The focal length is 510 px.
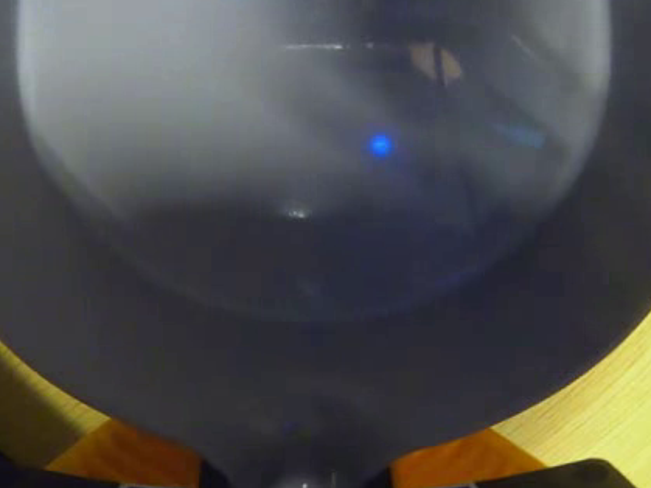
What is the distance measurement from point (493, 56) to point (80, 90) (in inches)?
4.70

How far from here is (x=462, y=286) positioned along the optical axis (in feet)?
0.447

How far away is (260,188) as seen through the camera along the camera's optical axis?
13.2 cm

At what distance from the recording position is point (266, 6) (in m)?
0.120

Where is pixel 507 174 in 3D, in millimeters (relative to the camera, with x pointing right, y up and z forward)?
(51, 20, 130)

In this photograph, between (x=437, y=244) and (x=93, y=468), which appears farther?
(x=437, y=244)

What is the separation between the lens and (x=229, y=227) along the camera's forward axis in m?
0.135

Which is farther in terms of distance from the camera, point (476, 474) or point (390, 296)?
point (390, 296)

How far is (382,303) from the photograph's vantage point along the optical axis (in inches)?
5.43

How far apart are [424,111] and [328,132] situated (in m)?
0.027

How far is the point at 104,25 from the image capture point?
0.396ft

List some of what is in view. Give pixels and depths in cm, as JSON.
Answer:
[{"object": "dustpan", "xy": [311, 151], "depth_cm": 13.0}]

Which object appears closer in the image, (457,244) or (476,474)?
(476,474)

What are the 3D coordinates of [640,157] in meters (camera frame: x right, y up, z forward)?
(0.083, 0.021, 0.110)

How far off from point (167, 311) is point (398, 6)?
11.4 cm

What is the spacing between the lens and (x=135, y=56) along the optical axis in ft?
0.405

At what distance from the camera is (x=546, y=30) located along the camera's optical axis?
0.392ft

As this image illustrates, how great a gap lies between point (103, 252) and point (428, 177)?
0.309 ft
